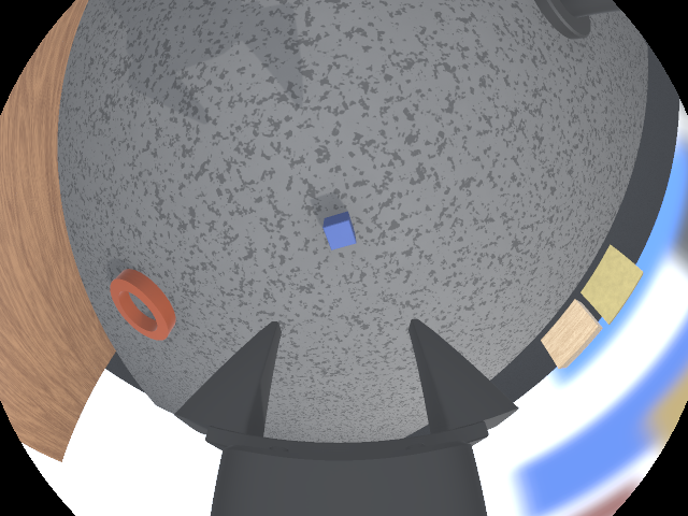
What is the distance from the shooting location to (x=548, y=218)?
190 millimetres

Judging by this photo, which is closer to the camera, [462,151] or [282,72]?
[282,72]

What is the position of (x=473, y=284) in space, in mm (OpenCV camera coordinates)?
(147, 30, 234)

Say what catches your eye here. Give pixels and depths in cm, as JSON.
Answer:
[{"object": "block", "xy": [339, 230], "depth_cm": 17.6}]

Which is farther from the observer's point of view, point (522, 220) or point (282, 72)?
point (522, 220)

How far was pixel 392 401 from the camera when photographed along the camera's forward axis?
0.381m

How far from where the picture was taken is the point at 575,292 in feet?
4.894

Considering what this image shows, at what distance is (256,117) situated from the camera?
0.484 feet

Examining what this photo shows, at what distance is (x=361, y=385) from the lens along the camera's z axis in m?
0.339

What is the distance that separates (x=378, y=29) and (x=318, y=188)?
142mm

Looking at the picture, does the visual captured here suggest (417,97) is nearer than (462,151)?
Yes

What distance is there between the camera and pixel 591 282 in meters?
1.374

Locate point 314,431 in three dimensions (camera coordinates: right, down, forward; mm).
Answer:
(-77, 455, 485)

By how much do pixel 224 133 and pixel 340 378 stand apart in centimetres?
34.9

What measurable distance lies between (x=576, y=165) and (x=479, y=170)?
152 millimetres

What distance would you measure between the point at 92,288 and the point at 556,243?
2.407ft

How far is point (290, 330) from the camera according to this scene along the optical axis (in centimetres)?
26.5

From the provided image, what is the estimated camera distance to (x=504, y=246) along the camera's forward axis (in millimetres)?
209
